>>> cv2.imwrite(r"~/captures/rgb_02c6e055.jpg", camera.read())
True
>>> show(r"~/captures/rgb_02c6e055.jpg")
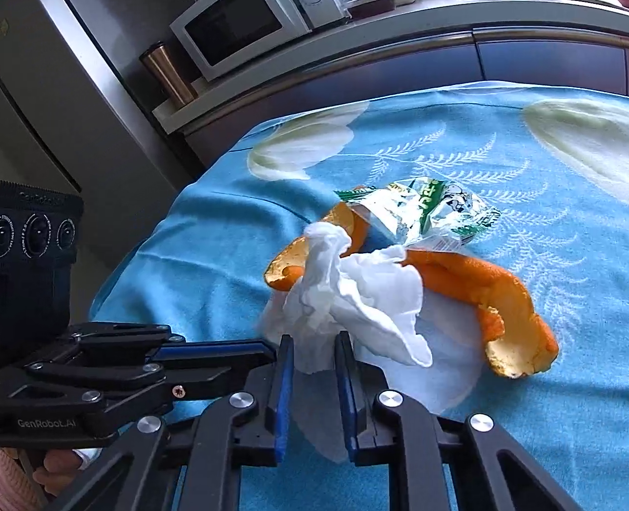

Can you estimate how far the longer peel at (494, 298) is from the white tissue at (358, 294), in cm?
Straight line: 5.7 cm.
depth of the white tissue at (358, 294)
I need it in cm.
I'd say 11.4 cm.
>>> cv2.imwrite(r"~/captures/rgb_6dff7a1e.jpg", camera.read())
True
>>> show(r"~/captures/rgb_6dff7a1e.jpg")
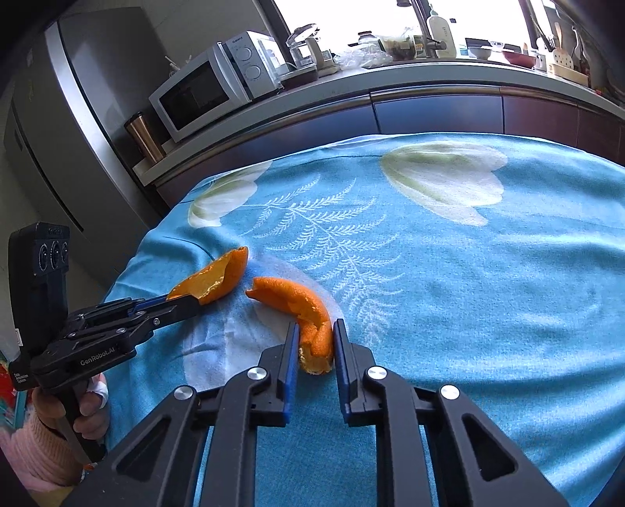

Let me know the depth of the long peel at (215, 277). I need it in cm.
18.1 cm from the camera.
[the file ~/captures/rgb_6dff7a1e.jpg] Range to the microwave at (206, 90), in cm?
Around 55.7 cm.
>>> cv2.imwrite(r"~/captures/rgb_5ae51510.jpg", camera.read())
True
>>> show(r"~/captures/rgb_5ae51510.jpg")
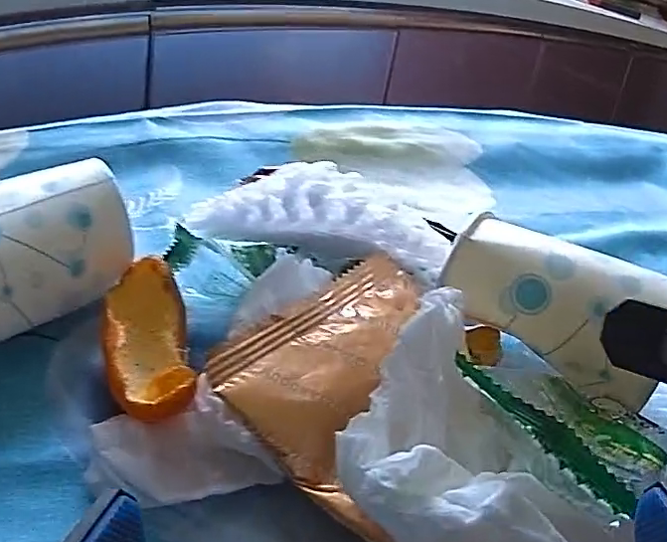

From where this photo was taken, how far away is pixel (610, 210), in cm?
Maybe 39.4 cm.
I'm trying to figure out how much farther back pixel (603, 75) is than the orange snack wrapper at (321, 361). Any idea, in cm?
Depth difference is 94.3 cm.
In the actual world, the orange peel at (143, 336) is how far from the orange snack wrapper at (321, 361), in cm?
I get 6.4 cm.
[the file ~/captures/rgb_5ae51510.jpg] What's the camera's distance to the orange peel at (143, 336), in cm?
That's 19.9 cm.
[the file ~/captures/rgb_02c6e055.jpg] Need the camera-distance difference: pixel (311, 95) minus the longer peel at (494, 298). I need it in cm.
Roughly 44.4 cm.
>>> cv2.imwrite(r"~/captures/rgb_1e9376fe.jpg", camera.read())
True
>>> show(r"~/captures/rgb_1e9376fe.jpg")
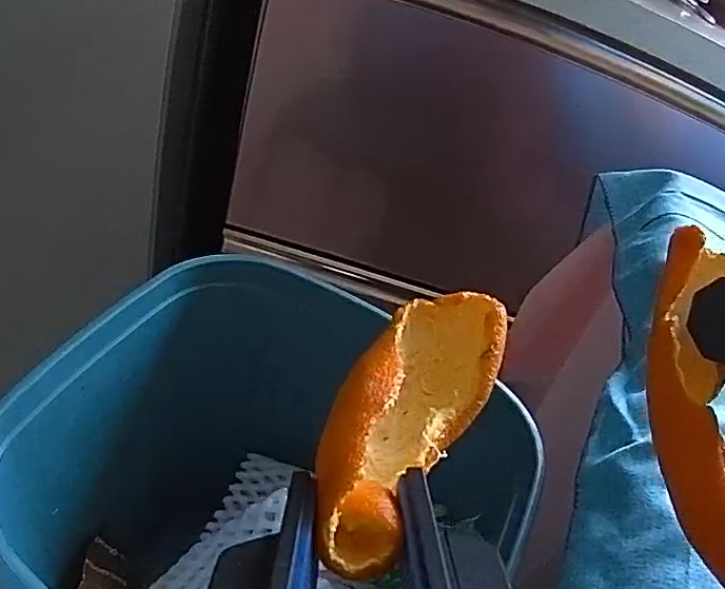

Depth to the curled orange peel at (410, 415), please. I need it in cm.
Its depth is about 13.0 cm.
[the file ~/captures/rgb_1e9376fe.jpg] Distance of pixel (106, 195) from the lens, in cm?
Estimated at 58.5 cm.
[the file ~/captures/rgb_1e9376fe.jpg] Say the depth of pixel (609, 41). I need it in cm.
I'd estimate 52.5 cm.
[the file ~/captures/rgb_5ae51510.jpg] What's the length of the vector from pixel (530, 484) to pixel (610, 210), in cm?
Somewhere around 31.3 cm.
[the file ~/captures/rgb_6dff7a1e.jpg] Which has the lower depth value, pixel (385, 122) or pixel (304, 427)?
Pixel (304, 427) sits closer.
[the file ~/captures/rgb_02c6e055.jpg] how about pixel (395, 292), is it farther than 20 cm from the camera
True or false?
false
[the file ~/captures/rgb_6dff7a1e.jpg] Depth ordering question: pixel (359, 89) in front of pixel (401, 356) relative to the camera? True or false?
false
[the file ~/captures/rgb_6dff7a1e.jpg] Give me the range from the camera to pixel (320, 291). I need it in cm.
15.9 cm.
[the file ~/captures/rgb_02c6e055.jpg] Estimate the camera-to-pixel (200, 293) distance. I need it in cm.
Estimated at 21.9 cm.
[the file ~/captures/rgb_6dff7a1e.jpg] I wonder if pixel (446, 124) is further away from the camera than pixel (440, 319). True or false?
true
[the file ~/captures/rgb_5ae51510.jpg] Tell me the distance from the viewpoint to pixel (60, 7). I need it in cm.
Around 52.2 cm.
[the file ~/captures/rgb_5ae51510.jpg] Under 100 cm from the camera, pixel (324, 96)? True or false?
true
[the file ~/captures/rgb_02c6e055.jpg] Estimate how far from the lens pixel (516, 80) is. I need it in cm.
Maybe 38.4 cm.
